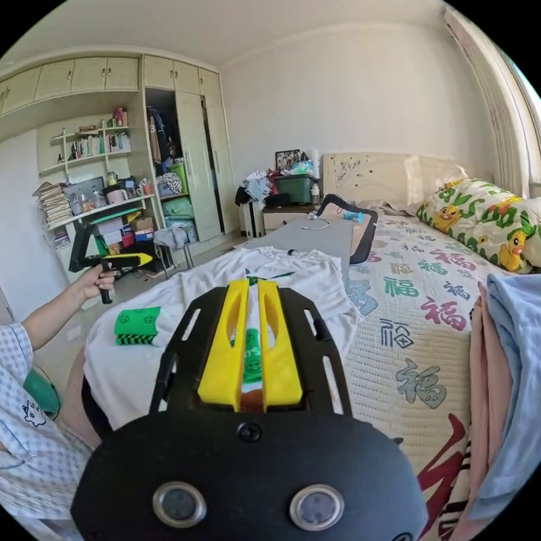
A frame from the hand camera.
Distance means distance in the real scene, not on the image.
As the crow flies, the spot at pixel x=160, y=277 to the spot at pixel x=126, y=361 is 178.6 cm.
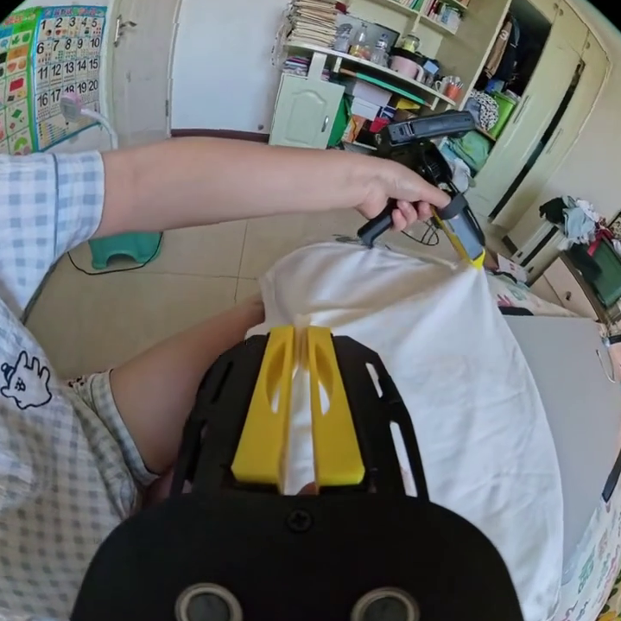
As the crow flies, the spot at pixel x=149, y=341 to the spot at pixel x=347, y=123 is 175.8 cm.
